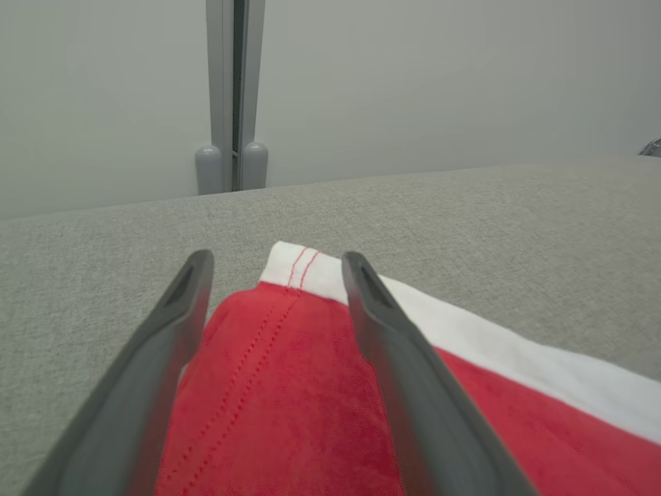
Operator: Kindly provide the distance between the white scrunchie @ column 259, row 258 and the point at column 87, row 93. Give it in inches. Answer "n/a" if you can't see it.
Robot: n/a
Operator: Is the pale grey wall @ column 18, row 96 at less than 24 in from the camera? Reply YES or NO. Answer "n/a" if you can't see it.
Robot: YES
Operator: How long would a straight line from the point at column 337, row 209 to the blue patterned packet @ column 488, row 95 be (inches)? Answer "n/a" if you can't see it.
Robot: n/a
